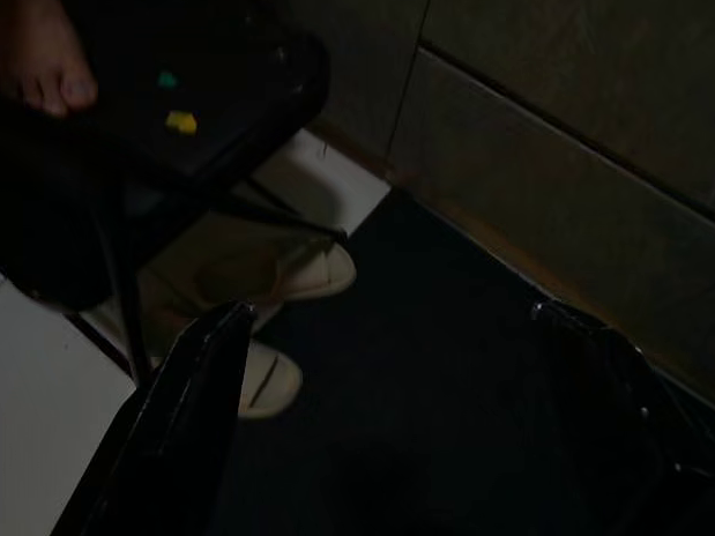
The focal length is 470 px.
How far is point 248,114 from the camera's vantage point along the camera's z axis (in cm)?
47.1

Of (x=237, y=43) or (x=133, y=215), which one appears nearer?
(x=133, y=215)

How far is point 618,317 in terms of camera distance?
0.773m

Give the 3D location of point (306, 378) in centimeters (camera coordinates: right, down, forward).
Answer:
(-7.9, 17.1, 73.9)

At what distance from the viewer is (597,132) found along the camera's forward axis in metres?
0.552

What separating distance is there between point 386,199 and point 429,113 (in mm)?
237

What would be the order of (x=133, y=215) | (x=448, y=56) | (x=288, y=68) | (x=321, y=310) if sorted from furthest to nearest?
(x=321, y=310) > (x=448, y=56) > (x=288, y=68) > (x=133, y=215)

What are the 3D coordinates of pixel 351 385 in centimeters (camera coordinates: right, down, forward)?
(-0.9, 18.2, 74.1)

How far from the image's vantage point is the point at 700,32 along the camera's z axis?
1.388 feet

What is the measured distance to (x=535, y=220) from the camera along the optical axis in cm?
72.4

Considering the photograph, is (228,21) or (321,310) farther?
(321,310)

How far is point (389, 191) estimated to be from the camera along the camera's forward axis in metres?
0.912

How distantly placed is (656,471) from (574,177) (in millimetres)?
622

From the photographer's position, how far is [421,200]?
2.867 feet

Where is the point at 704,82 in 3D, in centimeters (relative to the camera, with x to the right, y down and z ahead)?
(33.5, -17.9, 44.9)

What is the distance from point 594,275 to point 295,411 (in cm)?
50.9

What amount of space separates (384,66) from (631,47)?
0.328m

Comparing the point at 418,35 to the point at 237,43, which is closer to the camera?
the point at 237,43

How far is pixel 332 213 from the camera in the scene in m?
0.883

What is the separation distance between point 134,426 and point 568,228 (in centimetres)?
71.7

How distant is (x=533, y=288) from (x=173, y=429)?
855 mm

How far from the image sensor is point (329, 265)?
799 mm

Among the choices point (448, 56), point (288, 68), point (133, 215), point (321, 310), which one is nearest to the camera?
point (133, 215)
